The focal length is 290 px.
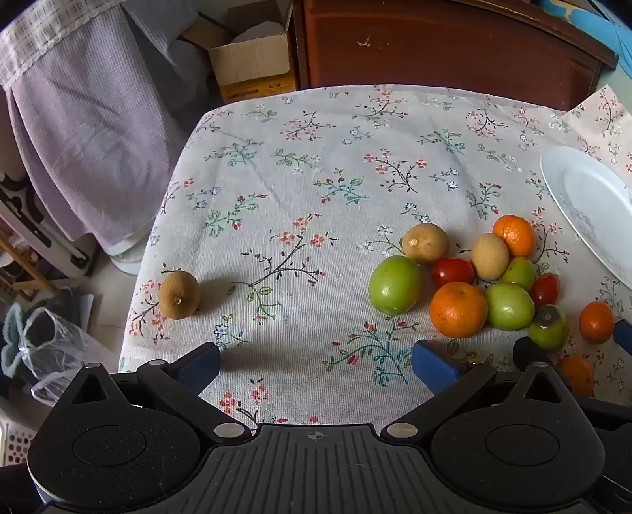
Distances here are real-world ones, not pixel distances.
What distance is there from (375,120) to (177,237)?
22.5 cm

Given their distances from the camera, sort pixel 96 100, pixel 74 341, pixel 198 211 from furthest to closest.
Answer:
pixel 74 341, pixel 96 100, pixel 198 211

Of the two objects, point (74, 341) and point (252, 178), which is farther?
point (74, 341)

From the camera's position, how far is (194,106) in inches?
16.13

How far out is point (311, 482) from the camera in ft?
0.150

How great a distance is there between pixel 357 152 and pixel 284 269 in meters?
0.136

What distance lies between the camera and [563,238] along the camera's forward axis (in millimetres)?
188

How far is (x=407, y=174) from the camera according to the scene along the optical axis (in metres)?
0.230

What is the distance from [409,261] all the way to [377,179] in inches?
4.01

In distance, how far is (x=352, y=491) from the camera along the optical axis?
4.3 cm

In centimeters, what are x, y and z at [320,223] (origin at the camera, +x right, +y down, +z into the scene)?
(0.3, -3.5, 20.8)

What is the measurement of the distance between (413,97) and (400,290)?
27.1 cm

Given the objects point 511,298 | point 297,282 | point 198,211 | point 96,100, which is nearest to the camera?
point 511,298

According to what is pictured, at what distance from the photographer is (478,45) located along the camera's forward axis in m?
0.237

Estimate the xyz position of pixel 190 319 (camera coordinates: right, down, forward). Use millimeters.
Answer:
(-80, 29, 172)

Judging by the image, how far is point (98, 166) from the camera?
0.361 m

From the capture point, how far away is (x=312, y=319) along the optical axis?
16.9 centimetres

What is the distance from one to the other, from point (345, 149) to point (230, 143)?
0.384ft

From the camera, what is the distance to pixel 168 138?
38.7 centimetres

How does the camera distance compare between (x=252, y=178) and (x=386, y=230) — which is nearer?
(x=386, y=230)

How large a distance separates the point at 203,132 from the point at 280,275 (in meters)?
0.212

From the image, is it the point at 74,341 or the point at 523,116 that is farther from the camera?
the point at 74,341

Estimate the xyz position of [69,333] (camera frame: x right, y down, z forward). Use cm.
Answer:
(-41.2, 10.0, 35.6)
